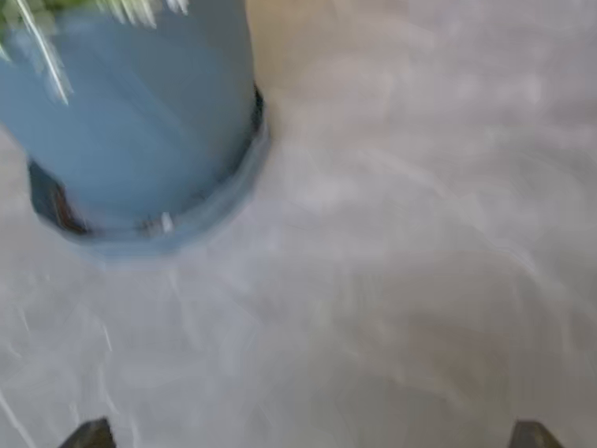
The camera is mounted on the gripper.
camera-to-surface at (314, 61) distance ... 0.343m
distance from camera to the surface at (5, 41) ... 0.173m
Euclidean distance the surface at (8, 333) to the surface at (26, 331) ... 0.009m
